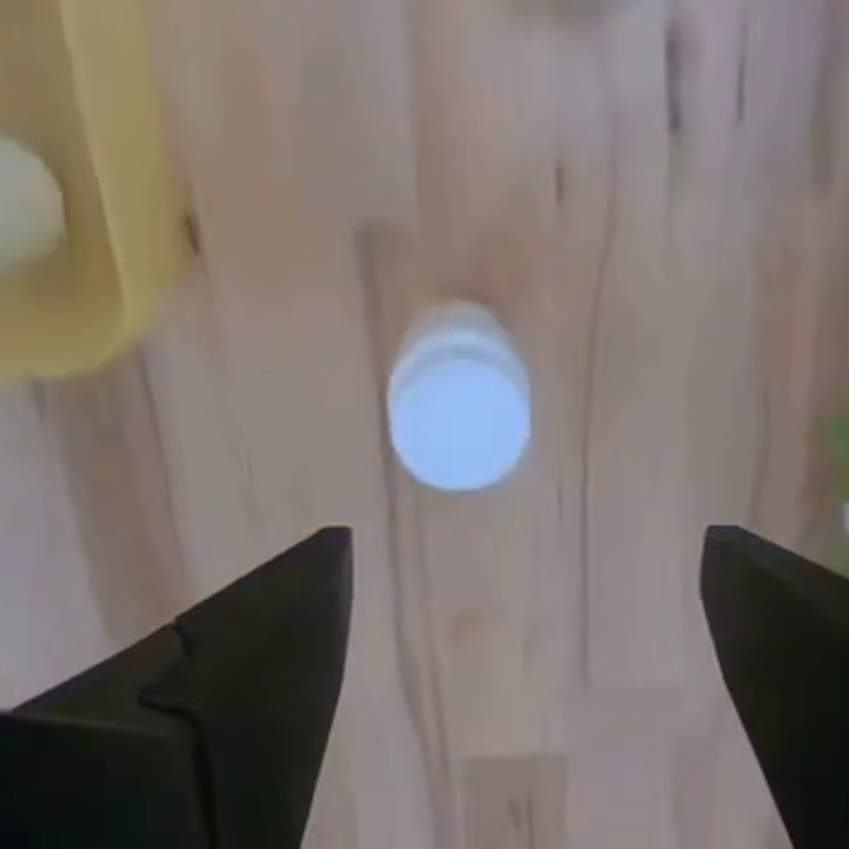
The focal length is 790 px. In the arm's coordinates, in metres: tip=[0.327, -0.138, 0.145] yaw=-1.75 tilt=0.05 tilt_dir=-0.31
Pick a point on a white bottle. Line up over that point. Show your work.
White bottle: pixel (461, 401)
Where the gripper would land: (499, 390)
Error right in the image ≈ -0.010 m
Error up in the image ≈ -0.003 m
Image right, in the arm's axes = (cos(yaw), sin(yaw)) = (cos(-1.75), sin(-1.75)) = (-0.178, -0.984)
Image up, in the arm's axes = (-sin(yaw), cos(yaw)) = (0.984, -0.178)
Move = error right × image right + error up × image up = -0.010 × (-0.178, -0.984) + (-0.003) × (0.984, -0.178) = (-0.001, 0.010) m
Goal = tip + move = (0.327, -0.138) + (-0.001, 0.010) = (0.326, -0.128) m
Length of the move = √((-0.001)² + 0.010²) = 0.010 m
Already lined up (within 0.02 m)? 0.010 < 0.02, so yes
